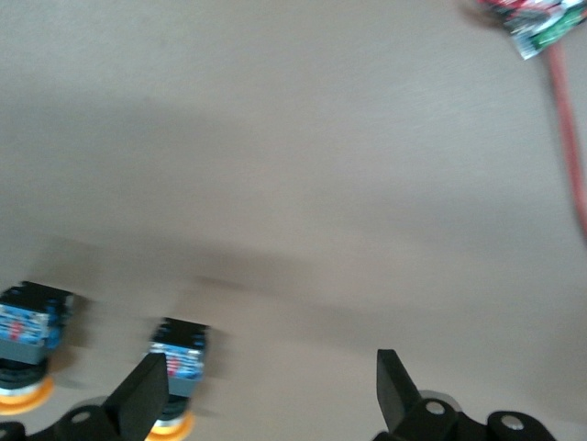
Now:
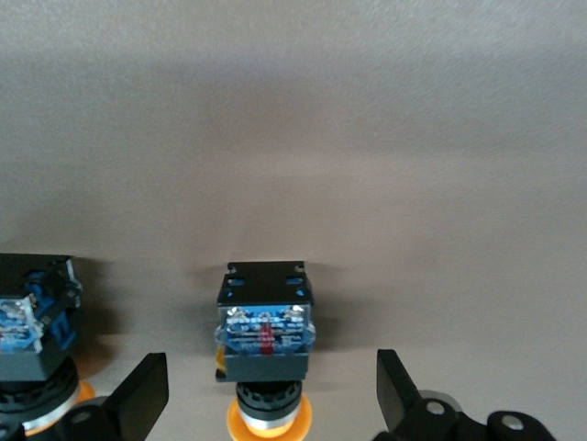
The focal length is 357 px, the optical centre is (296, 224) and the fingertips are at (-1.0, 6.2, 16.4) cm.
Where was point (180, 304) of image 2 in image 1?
[127, 335]
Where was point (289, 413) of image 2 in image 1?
[175, 418]
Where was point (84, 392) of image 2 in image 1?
[48, 381]
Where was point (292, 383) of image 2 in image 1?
[184, 398]
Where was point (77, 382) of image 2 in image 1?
[45, 373]
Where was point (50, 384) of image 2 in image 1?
[36, 369]
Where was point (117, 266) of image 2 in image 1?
[97, 305]
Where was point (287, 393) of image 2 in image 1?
[180, 404]
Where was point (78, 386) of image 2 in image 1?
[45, 376]
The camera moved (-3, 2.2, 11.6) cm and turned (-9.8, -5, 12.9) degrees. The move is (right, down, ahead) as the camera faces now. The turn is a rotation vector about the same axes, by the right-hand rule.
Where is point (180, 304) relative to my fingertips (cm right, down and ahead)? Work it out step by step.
In image 1: (127, 335)
Lens distortion: small, but the parallax is too slight for a reliable depth
Depth ≈ 15.6 cm
Right of the camera = (x - centre x) * depth / focal length = (180 - 296) * 15.6 / 357 = -5.1 cm
Down from the camera = (y - centre y) * depth / focal length = (304 - 224) * 15.6 / 357 = 3.5 cm
Offset = (right, down, depth) - fingertips = (-5.1, 3.5, 15.6) - (-1.0, 6.2, 16.4) = (-4.1, -2.7, -0.8) cm
Would the fingertips close on that exact spot? no
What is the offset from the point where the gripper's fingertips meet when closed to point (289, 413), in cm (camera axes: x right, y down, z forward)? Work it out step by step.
In image 1: (175, 418)
Lens distortion: small
Without the rotation = (175, 418) rotated by (9.8, 5, -12.9) degrees = (251, 359)
Shift in y = 359 - 413 = -54 px
Pixels from centre = 359 - 224 = 135 px
Depth = (focal length * move down - pixels from centre * move ahead) / shift = (357 * 2.2 - 135 * 11.6) / (-54) = (785.4 - 1566) / (-54) = -780.6 / (-54) = 14.5 cm
Right of the camera = (x - centre x) * depth / focal length = (289 - 296) * 14.5 / 357 = -0.3 cm
Down from the camera = (y - centre y) * depth / focal length = (413 - 224) * 14.5 / 357 = 7.7 cm
Offset = (right, down, depth) - fingertips = (-0.3, 7.7, 14.5) - (-1.0, 6.2, 16.4) = (0.7, 1.5, -1.9) cm
Would the fingertips close on that exact spot? maybe
